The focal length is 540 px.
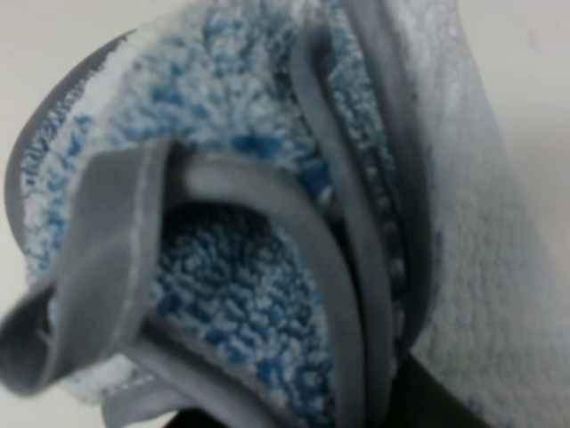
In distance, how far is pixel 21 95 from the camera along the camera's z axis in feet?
0.71

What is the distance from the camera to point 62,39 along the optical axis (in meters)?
0.22

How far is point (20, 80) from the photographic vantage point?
216 mm

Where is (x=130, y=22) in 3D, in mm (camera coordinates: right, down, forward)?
(-63, -78, 225)

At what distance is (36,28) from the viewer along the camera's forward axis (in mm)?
218

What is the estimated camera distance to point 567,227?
24.1 centimetres

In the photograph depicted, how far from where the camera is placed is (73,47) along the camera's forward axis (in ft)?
0.72

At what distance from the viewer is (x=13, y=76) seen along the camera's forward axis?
21.6 cm

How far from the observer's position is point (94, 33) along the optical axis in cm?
22.3

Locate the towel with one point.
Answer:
[248,268]
